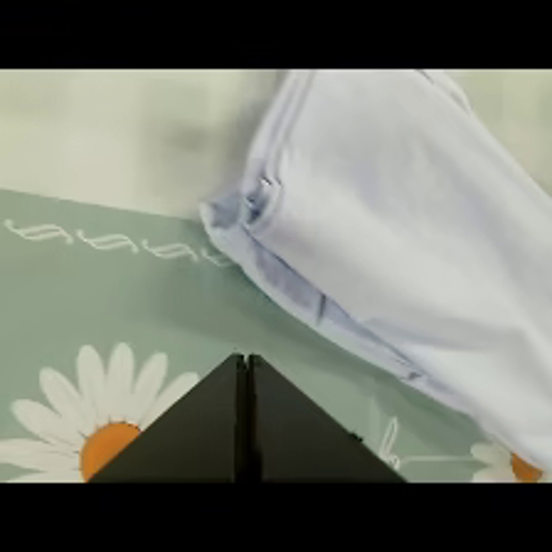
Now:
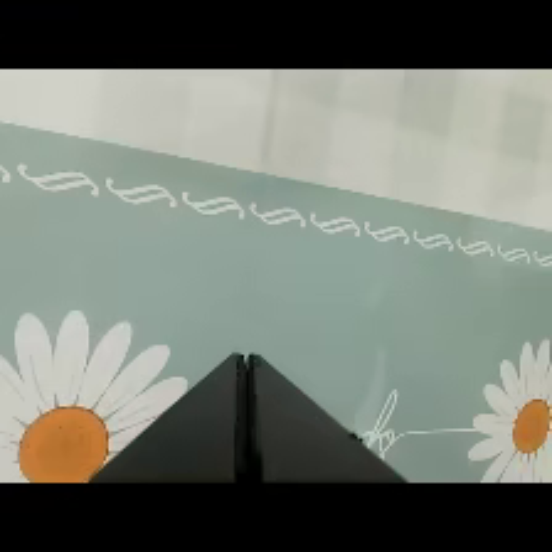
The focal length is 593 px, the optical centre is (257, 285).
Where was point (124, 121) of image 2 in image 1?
[156, 197]
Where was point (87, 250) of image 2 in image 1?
[130, 294]
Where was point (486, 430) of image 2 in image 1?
[484, 458]
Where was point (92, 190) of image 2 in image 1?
[132, 249]
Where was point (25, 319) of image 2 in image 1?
[85, 349]
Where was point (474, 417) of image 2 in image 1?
[471, 446]
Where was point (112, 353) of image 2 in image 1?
[151, 378]
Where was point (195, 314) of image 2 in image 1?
[218, 347]
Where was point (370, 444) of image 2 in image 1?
hidden
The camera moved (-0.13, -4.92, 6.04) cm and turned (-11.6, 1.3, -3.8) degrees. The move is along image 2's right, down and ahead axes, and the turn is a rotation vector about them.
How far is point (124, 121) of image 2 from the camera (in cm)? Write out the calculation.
Match in image 1: (156, 197)
Lens distortion: small
Corrected for the turn = (156, 197) rotated by (11.6, -1.3, 3.8) degrees = (147, 61)
Disparity in y = 61 − 121 = -60 px
Pixels from centre = 61 − 285 = -224 px
Depth = (focal length × move down − pixels from centre × move ahead) / disparity = (593 × (-4.92) − (-224) × 6.04) / (-60) = (-2917.56 − (-1352.96)) / (-60) = -1564.6 / (-60) = 26.1 cm
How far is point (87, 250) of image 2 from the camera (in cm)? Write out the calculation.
Match in image 1: (130, 294)
Lens distortion: small
Corrected for the turn = (130, 294) rotated by (11.6, -1.3, 3.8) degrees = (117, 163)
Disparity in y = 163 − 250 = -87 px
Pixels from centre = 163 − 285 = -122 px
Depth = (focal length × move down − pixels from centre × move ahead) / disparity = (593 × (-4.92) − (-122) × 6.04) / (-87) = (-2917.56 − (-736.88)) / (-87) = -2180.68 / (-87) = 25.1 cm
